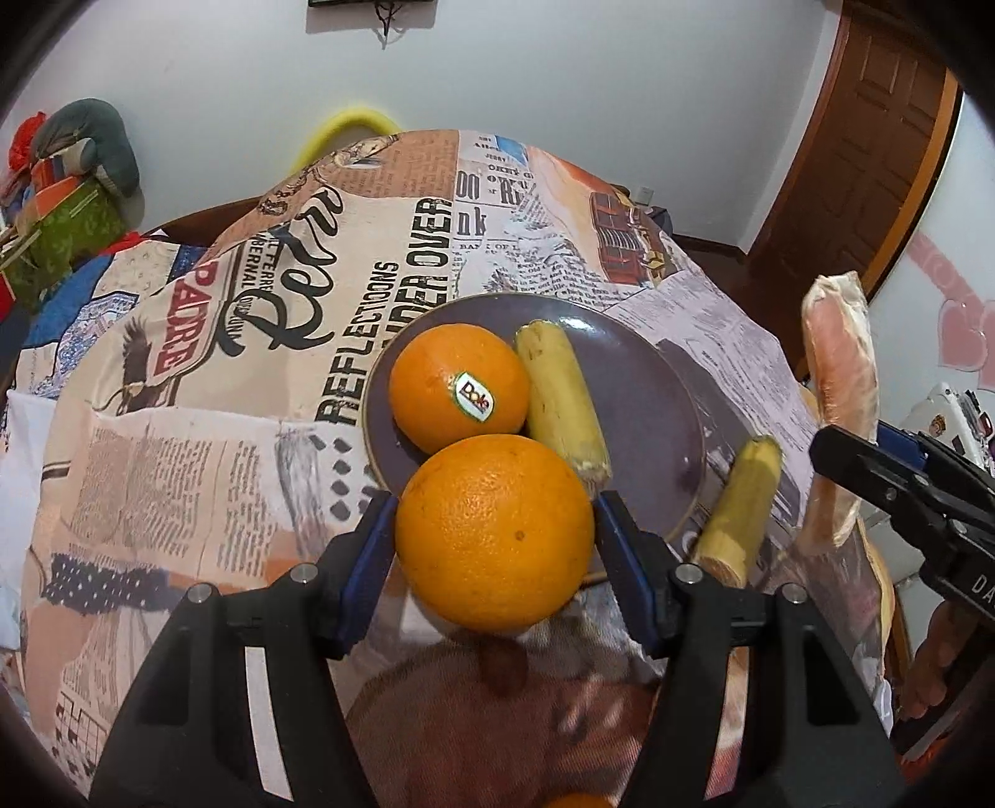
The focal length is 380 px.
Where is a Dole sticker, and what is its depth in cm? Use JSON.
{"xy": [458, 389], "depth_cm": 15.4}
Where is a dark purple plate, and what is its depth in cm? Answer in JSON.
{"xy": [653, 404], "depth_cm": 22.8}
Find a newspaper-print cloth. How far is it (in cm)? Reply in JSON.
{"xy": [187, 436], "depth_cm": 15.7}
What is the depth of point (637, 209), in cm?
50.9
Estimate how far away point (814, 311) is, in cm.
9.5
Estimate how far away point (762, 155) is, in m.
1.356
